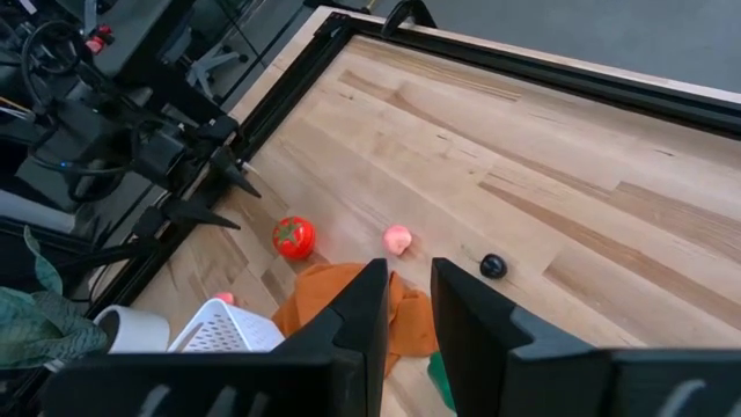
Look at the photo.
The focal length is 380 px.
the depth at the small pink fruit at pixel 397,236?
418 mm
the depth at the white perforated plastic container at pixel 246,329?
378 mm
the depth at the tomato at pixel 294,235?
470 mm
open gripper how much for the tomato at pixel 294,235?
54 mm
